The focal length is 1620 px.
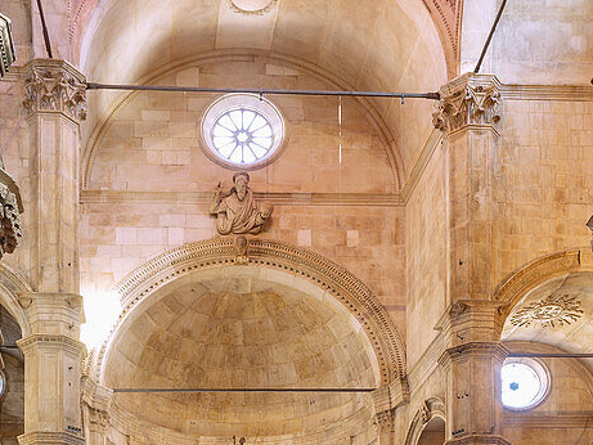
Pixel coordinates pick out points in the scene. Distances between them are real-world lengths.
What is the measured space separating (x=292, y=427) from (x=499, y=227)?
11.0m

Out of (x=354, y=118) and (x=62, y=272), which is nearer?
(x=62, y=272)

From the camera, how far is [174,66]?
119 ft

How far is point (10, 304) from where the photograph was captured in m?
27.0

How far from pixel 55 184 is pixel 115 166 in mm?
7344

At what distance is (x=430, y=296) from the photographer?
3050cm

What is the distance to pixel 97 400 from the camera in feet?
106

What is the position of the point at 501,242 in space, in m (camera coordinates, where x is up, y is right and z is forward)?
(-0.34, 3.47, 27.58)

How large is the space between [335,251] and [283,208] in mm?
1522

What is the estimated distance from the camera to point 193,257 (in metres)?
34.2

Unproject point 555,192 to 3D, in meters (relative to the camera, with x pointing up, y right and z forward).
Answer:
(0.52, 4.48, 28.14)

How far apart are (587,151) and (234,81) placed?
33.5 feet

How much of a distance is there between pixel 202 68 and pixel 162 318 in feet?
18.8

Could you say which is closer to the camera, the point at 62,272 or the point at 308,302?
the point at 62,272

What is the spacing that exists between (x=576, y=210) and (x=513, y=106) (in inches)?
85.6

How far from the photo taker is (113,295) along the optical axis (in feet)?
110

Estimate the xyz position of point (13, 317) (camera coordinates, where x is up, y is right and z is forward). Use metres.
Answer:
(-1.61, -4.80, 27.37)

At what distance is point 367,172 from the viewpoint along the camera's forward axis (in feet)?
116

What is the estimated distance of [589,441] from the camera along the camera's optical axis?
32.4 metres

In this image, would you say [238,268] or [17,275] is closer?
[17,275]

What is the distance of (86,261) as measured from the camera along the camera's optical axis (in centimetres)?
3400
